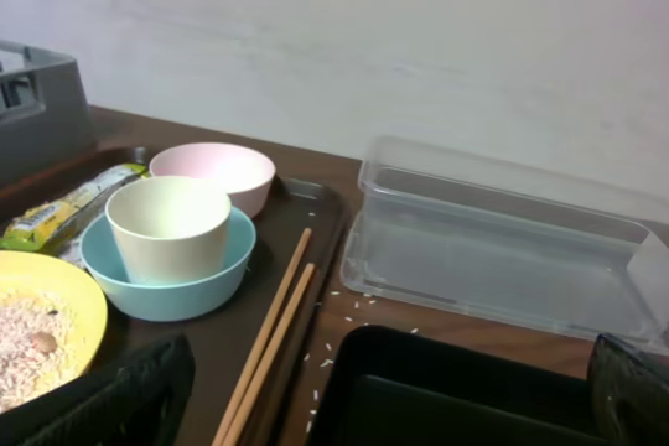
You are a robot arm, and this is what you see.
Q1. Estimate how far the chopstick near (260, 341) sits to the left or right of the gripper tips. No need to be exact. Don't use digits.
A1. left by nine centimetres

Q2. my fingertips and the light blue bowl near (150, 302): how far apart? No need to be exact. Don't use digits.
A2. twenty-four centimetres

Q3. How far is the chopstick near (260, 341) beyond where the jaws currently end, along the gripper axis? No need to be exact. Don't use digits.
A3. sixteen centimetres

